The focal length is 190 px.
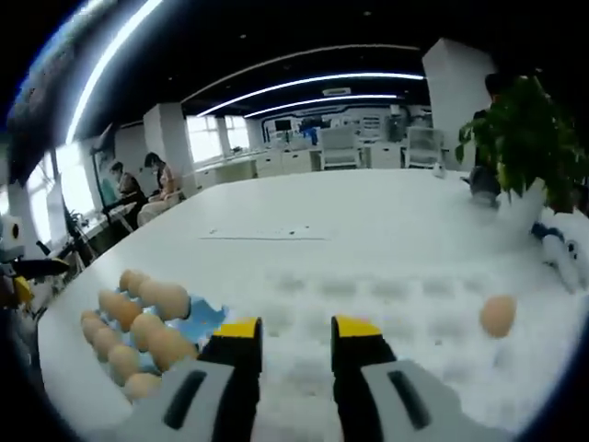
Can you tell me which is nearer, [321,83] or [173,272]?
[173,272]

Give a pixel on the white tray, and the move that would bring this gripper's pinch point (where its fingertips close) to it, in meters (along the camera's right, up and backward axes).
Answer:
(405,322), offset (0.097, -0.039, -0.027)

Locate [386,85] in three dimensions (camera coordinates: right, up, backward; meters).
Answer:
(2.853, 4.533, -4.395)

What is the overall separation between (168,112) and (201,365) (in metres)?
4.75

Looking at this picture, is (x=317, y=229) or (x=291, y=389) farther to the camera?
(x=317, y=229)

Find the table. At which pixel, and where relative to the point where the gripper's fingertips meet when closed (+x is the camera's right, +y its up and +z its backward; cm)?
(304,212), offset (0.6, 9.3, -32.4)

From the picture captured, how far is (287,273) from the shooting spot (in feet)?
0.86

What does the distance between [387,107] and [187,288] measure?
753.8cm

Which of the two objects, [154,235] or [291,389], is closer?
[291,389]

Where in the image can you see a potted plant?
[523, 138]

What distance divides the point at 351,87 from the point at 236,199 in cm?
633.7

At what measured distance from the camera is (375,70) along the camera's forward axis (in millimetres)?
3168

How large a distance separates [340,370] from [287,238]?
0.29 m

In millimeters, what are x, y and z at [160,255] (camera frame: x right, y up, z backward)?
(-316, -63, -366)

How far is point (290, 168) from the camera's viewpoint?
2.47 m

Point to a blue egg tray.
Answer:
(198, 319)

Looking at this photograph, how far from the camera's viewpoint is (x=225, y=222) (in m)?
0.48

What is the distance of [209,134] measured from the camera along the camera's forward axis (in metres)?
5.11

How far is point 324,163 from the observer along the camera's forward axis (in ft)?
7.59

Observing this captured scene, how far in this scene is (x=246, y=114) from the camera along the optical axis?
5.69 meters

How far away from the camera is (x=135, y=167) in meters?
3.25
